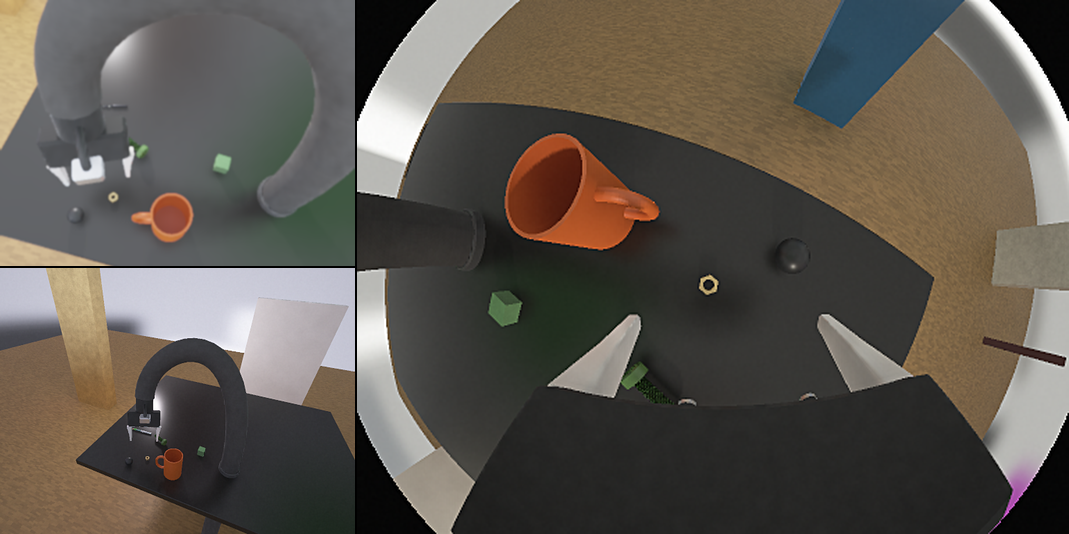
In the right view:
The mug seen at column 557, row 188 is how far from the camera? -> around 17.9 cm
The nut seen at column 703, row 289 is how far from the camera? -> around 21.8 cm
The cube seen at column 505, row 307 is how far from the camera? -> around 19.6 cm
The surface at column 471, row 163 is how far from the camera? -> around 22.4 cm
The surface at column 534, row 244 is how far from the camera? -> around 22.5 cm
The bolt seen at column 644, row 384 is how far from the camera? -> around 20.8 cm
